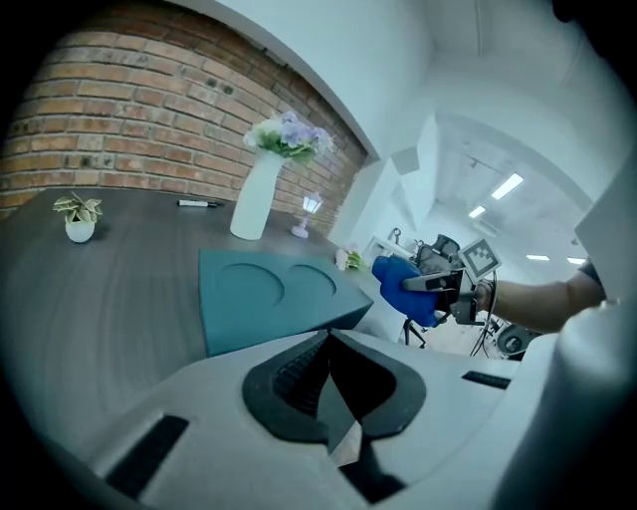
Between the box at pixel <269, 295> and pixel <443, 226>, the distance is 583.4 cm.
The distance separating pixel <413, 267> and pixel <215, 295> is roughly 34.5 cm.
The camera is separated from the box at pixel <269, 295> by 15.8 cm.
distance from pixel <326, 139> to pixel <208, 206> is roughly 45.7 cm
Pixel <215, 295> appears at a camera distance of 12.3 cm.
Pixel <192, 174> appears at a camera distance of 44.0 cm.
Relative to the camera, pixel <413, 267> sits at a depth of 29.6 cm.
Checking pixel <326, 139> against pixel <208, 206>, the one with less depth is pixel <326, 139>.
